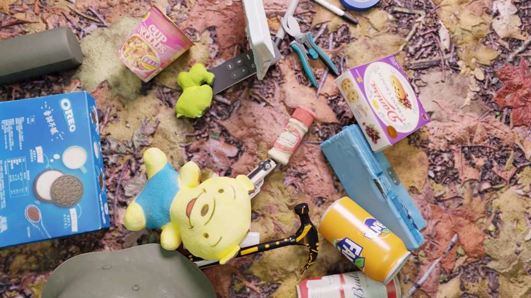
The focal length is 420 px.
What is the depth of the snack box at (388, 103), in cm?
74.1
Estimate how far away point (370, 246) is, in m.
0.656
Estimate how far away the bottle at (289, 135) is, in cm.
75.4
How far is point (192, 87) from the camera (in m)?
0.733
